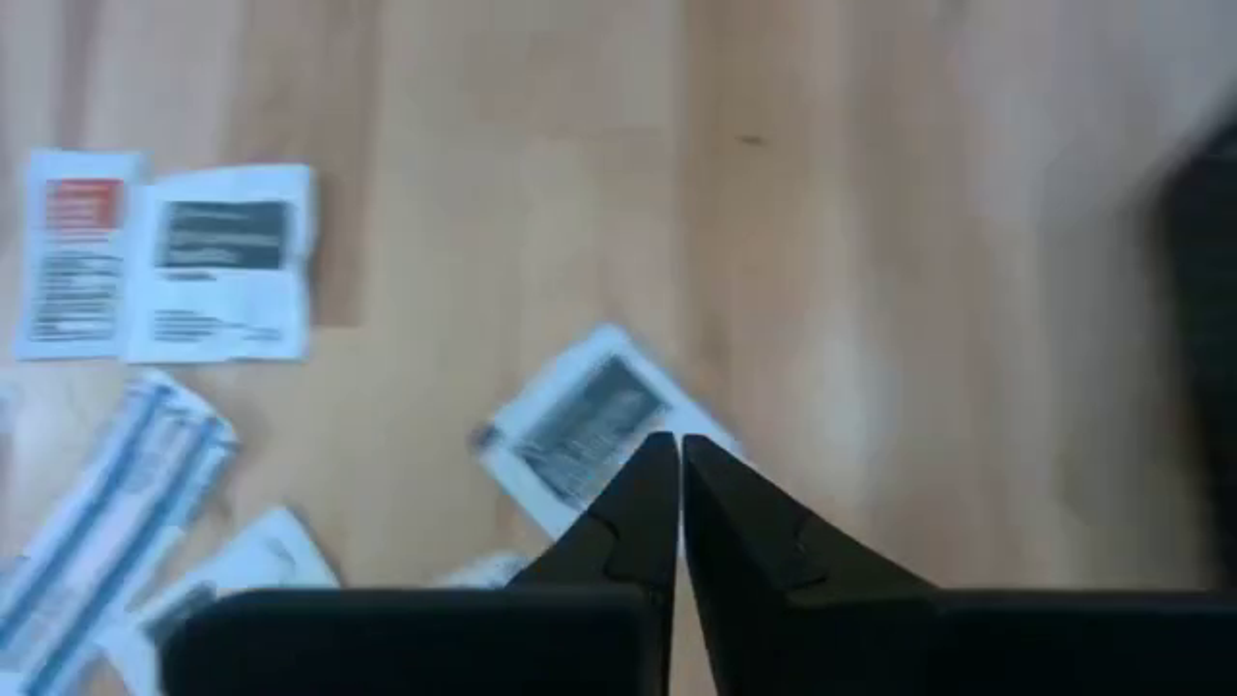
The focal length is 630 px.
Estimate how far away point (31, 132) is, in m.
0.187
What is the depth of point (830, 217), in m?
0.168
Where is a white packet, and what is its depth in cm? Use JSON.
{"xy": [225, 231], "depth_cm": 17.7}
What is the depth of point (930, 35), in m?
0.175
